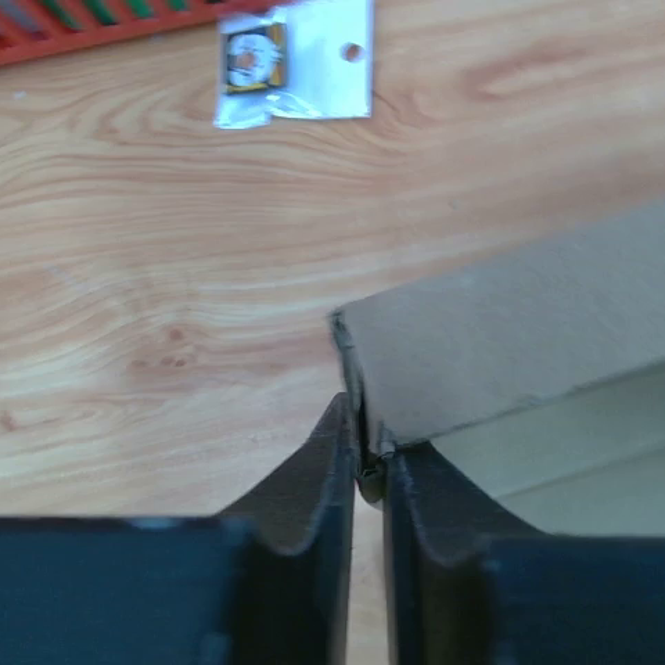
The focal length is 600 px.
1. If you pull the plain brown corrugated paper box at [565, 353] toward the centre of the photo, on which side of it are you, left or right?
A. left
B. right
A. left
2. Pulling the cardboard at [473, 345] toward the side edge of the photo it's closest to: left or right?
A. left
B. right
B. right
